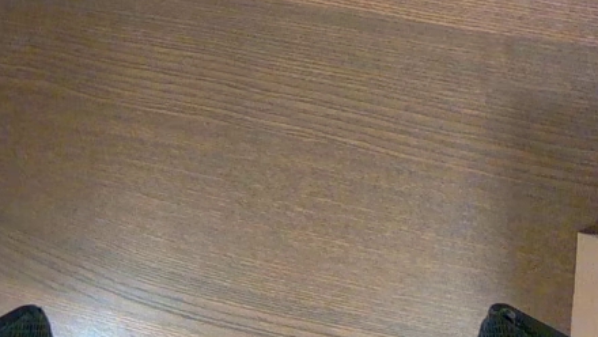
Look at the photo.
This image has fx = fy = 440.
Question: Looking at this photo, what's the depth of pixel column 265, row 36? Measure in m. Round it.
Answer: 0.35 meters

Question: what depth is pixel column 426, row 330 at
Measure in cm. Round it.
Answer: 34 centimeters

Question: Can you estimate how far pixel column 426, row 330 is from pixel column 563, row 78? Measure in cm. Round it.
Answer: 21 centimeters

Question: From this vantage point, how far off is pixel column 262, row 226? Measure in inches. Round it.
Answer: 14 inches

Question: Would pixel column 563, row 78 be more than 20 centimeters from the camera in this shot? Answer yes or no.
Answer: Yes

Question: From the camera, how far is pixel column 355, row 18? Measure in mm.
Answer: 349 millimeters

